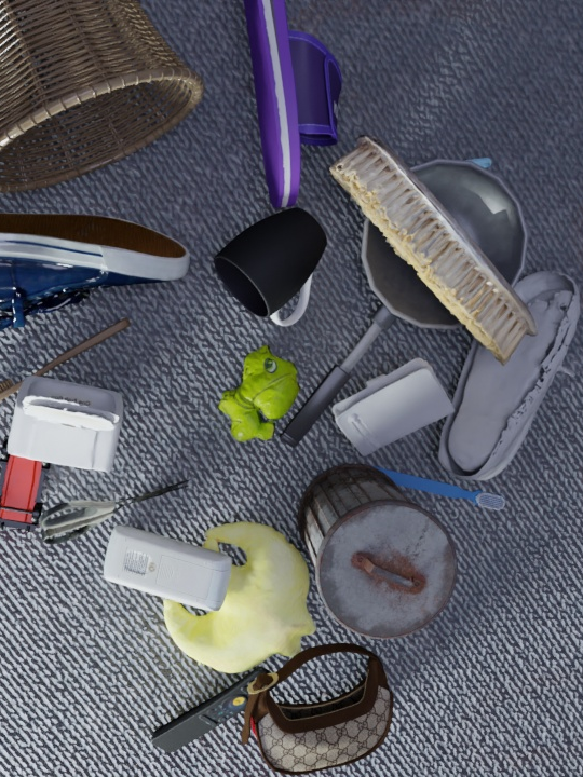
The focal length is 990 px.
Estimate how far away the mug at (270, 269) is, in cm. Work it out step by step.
Edges: (231, 295), (318, 221)
Real size parallel to the image plane ≈ 11.8 cm
Size in pixels = √((318 - 231)² + (295 - 221)²) = 114 px
Distance = focal length · real size / size in pixels = 990 · 11.8 / 114 = 102.5 cm
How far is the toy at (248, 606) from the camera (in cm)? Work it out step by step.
Edges: (162, 601), (307, 601)
Real size parallel to the image plane ≈ 15.4 cm
Size in pixels = 307 - 162 = 145 px
Distance = focal length · real size / size in pixels = 990 · 15.4 / 145 = 105.1 cm
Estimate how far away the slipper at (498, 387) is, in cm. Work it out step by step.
Edges: (560, 273), (455, 475)
Real size parallel to the image plane ≈ 24.6 cm
Size in pixels = √((560 - 455)² + (475 - 273)²) = 228 px
Distance = focal length · real size / size in pixels = 990 · 24.6 / 228 = 106.8 cm
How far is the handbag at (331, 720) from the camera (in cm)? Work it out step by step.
Edges: (244, 709), (392, 709)
Real size parallel to the image plane ≈ 15.9 cm
Size in pixels = 392 - 244 = 148 px
Distance = focal length · real size / size in pixels = 990 · 15.9 / 148 = 106.4 cm
